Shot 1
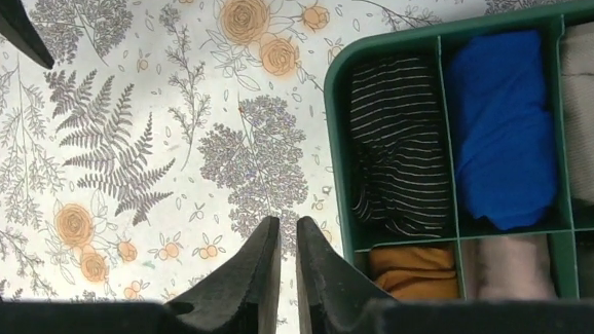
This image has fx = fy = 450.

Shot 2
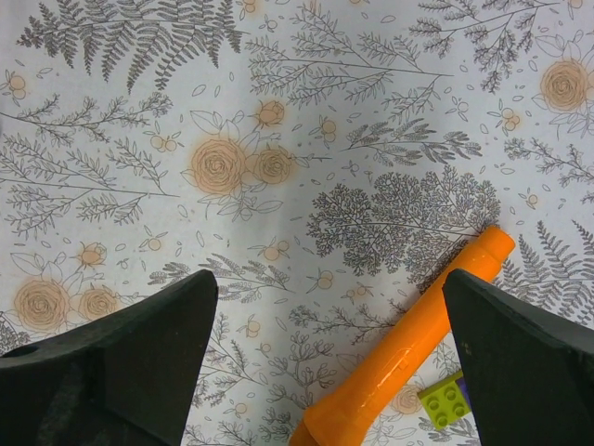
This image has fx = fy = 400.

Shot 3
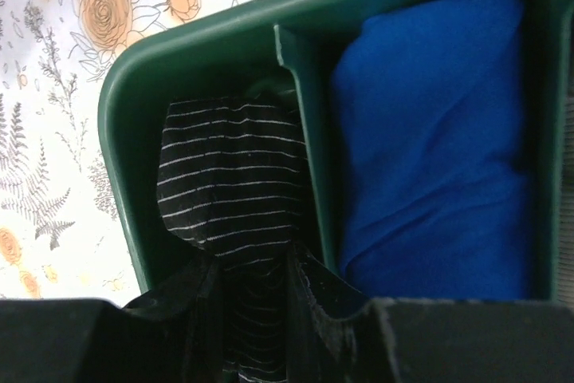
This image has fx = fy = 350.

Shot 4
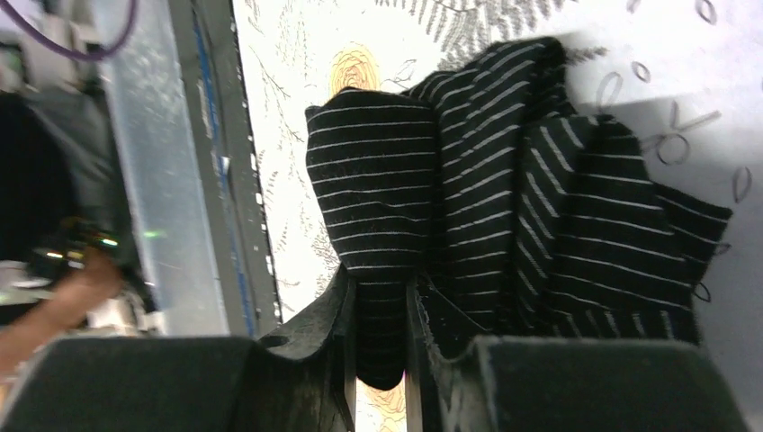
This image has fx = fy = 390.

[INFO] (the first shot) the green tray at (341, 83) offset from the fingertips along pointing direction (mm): 116
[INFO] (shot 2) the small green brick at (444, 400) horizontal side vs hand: right
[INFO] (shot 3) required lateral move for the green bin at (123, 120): left
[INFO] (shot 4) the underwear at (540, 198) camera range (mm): 99
